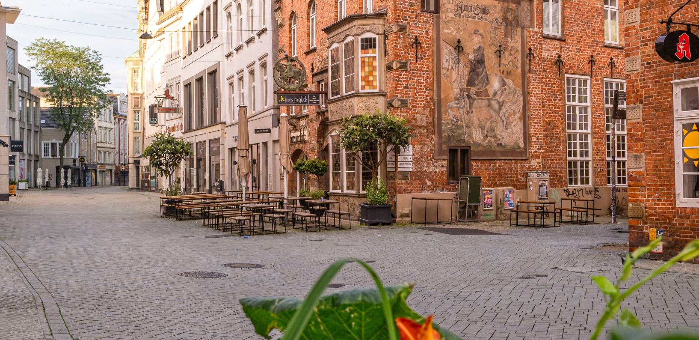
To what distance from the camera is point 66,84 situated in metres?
60.6

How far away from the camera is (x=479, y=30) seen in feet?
74.6

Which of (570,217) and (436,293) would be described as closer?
(436,293)

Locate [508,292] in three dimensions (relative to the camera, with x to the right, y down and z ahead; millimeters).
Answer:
(2086, 1605, 8977)

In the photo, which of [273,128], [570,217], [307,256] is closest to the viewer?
[307,256]

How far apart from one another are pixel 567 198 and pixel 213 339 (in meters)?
20.4

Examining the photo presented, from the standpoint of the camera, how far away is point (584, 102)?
25622mm

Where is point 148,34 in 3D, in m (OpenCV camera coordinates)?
(-12.36, -8.33, 42.03)

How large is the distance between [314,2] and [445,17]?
5.98 metres

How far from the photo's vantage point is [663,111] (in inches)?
458

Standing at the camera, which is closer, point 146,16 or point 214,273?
point 214,273

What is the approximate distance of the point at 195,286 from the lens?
381 inches

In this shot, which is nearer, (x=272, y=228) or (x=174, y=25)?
(x=272, y=228)

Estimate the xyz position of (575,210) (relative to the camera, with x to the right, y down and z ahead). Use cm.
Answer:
(712, 129, 2167)

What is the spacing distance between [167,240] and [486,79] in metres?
11.9

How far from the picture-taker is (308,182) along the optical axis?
85.2 feet

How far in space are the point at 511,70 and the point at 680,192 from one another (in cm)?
1259

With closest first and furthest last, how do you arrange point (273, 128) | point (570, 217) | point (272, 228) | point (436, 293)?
1. point (436, 293)
2. point (272, 228)
3. point (570, 217)
4. point (273, 128)

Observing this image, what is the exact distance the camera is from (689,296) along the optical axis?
8.46 metres

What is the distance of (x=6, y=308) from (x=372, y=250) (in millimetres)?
7649

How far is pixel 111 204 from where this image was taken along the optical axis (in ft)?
114

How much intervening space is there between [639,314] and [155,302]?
18.4ft

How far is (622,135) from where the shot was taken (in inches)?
1041
